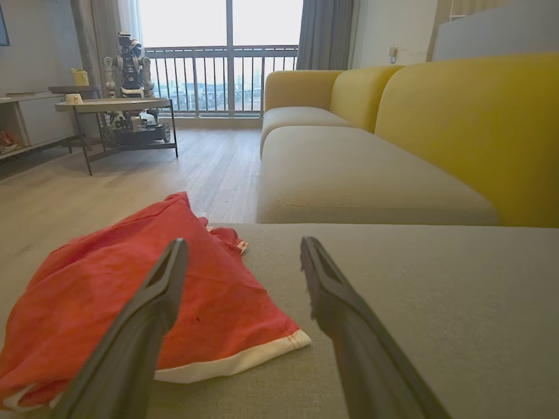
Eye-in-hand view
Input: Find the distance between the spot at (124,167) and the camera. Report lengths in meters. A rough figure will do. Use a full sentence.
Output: The spot at (124,167) is at a depth of 2.0 meters.
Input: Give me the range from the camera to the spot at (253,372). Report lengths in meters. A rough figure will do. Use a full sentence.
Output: Measured from the camera, the spot at (253,372) is 0.2 meters away.
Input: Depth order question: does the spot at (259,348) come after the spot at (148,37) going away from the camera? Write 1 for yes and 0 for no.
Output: 0
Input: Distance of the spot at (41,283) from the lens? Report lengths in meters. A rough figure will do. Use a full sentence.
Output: The spot at (41,283) lies at roughly 0.2 meters from the camera.
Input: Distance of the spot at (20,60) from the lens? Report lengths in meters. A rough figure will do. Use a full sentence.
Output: The spot at (20,60) sits 2.1 meters from the camera.
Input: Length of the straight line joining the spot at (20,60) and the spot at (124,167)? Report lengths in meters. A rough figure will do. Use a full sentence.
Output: Measured point to point, the spot at (20,60) and the spot at (124,167) are 1.4 meters apart.
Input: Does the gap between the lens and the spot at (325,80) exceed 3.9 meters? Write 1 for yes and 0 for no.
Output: 0
